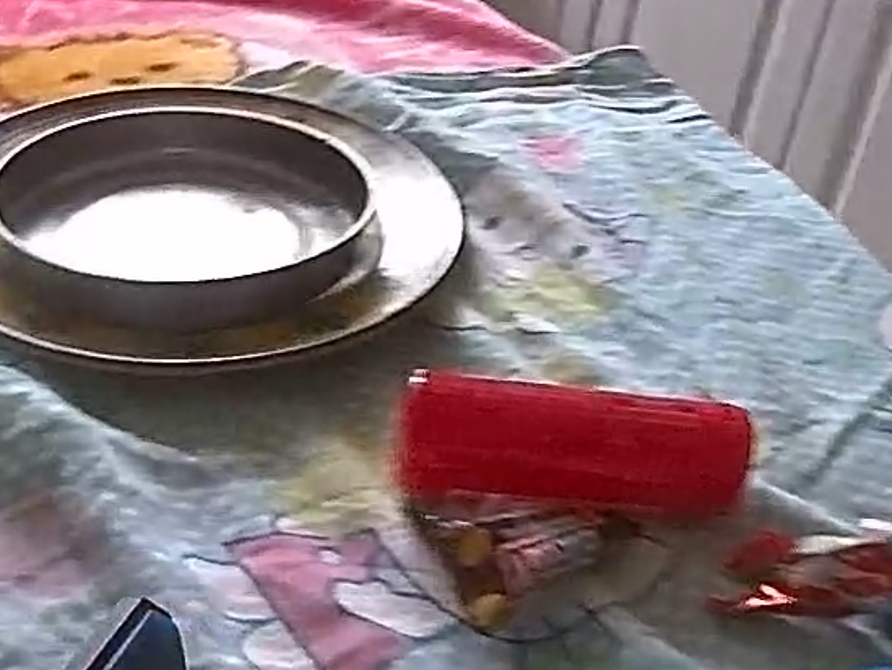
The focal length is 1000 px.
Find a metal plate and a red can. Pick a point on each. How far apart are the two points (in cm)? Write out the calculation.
Metal plate: pixel (420, 210), depth: about 35.6 cm
Red can: pixel (663, 459), depth: about 25.2 cm
Gap in the image plane: about 11.0 cm
Depth gap = 35.6 - 25.2 = 10.4 cm
Distance = sqrt(gap in the image plane^2 + depth gap^2) = sqrt(11.0^2 + 10.4^2) = 15.1 cm
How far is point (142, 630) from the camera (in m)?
0.10
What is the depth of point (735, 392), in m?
0.33
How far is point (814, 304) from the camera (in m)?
0.39
